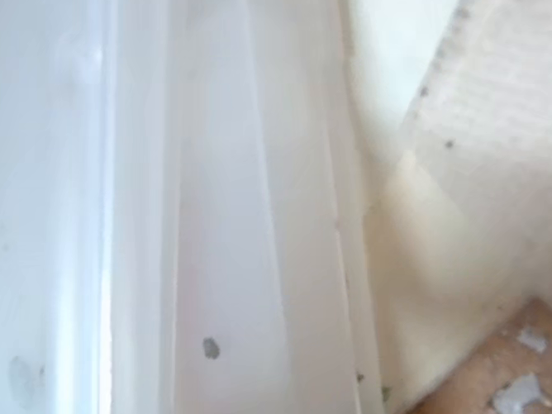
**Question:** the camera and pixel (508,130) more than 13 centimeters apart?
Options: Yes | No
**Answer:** No

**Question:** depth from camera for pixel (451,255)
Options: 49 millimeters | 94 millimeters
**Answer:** 94 millimeters

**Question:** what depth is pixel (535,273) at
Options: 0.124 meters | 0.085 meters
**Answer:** 0.085 meters

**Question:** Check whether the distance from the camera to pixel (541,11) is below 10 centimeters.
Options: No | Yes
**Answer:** Yes

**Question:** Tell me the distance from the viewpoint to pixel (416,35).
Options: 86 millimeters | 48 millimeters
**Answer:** 86 millimeters

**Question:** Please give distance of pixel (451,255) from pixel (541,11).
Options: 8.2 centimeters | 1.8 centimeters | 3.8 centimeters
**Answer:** 3.8 centimeters

